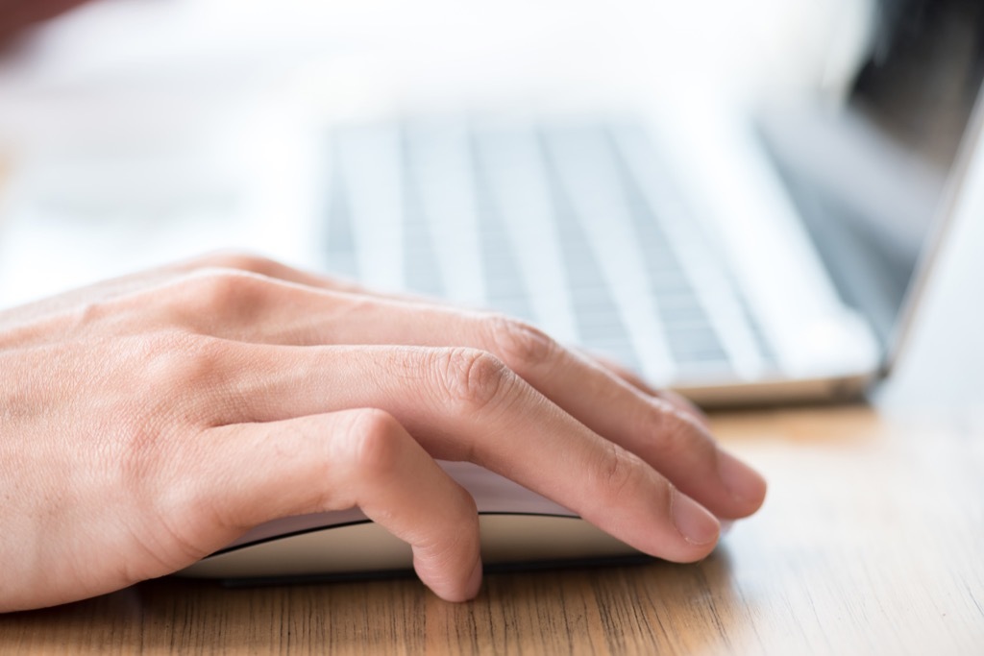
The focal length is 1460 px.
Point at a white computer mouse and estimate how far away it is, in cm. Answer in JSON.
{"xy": [386, 552], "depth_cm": 30.7}
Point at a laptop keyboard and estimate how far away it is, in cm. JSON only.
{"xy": [541, 238], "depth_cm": 47.7}
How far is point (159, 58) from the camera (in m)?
0.595
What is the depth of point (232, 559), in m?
0.304
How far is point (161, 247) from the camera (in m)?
0.476
